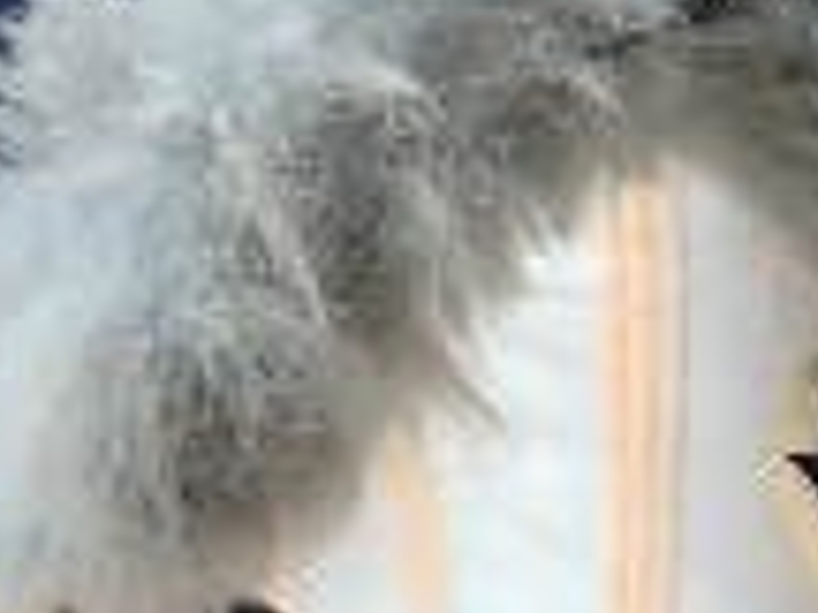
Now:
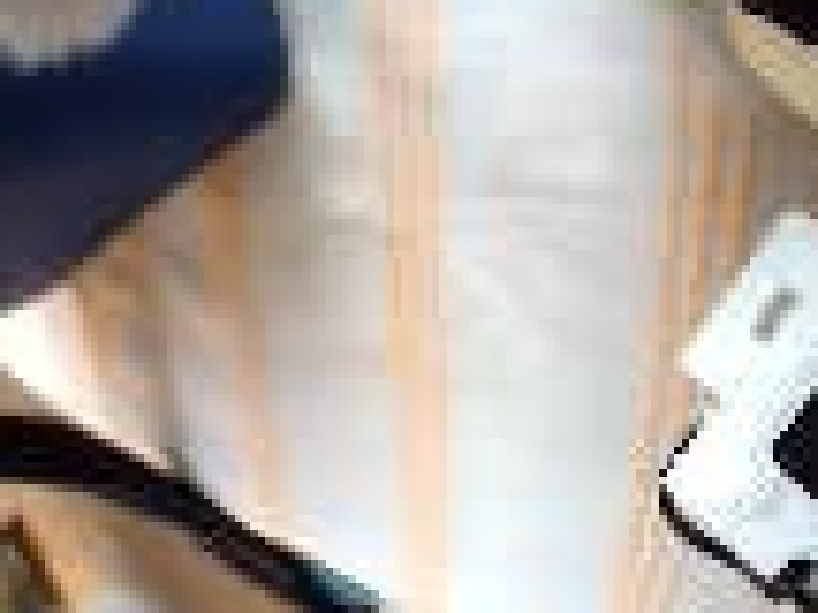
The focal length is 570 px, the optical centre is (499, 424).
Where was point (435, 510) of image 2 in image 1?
[442, 594]
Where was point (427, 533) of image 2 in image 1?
out of view
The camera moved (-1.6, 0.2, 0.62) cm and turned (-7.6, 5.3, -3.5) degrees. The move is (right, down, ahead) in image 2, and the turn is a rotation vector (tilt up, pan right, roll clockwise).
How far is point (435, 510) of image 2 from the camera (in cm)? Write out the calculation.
Same point in image 1: (442, 594)
Lens distortion: small
Without the rotation = (442, 594) rotated by (7.6, -5.3, 3.5) degrees = (383, 511)
Disparity in x = 383 - 435 = -52 px
Pixels from centre = 383 - 499 = -116 px
Depth = (focal length * move right - pixels from centre * move ahead) / disparity = (570 * (-1.6) - (-116) * 0.62) / (-52) = (-912 - (-71.92)) / (-52) = -840.08 / (-52) = 16.2 cm
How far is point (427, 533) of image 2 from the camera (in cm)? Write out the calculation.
Same point in image 1: out of view, so can't triangulate
Estimated depth ≈ 16.3 cm
